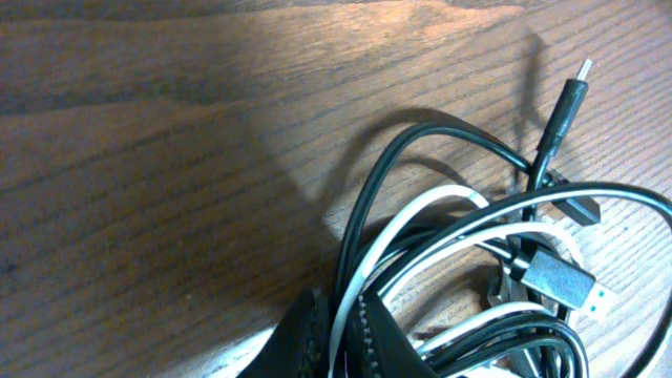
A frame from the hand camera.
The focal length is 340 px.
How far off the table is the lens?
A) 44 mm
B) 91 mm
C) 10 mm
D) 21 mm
B
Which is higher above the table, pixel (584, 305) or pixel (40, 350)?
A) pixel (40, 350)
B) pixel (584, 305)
B
